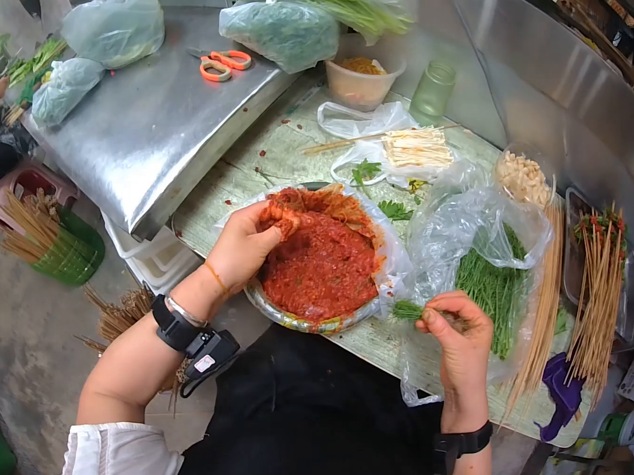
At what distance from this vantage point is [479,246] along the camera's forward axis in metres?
0.390

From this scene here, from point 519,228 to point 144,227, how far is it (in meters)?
0.578

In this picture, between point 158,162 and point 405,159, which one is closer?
point 158,162

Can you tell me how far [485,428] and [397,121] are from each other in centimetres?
53.8

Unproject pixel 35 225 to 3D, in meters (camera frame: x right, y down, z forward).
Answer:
(-0.922, -0.032, 0.613)

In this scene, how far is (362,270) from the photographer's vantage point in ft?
1.225

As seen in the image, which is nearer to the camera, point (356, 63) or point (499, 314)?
point (499, 314)

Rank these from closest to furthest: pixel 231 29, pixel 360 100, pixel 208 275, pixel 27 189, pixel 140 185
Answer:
pixel 208 275 → pixel 140 185 → pixel 231 29 → pixel 360 100 → pixel 27 189

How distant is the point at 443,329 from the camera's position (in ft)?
0.911

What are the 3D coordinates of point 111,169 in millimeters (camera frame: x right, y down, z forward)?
(-318, -106, 360)

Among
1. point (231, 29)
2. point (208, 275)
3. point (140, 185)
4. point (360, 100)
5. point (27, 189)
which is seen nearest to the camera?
point (208, 275)

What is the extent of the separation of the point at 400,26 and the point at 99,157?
1.893 feet

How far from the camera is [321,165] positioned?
0.519m

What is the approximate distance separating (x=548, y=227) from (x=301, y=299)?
38.8cm

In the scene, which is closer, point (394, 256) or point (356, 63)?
point (394, 256)

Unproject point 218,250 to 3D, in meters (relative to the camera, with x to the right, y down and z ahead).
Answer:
(-0.106, 0.014, 0.300)

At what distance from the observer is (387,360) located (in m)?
0.394

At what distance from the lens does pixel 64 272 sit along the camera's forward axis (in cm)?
80.5

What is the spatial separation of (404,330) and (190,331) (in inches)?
11.51

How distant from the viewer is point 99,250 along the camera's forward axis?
0.952 m

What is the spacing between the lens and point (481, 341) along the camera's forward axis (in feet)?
0.863

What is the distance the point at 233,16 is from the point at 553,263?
2.586 ft

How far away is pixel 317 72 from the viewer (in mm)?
615
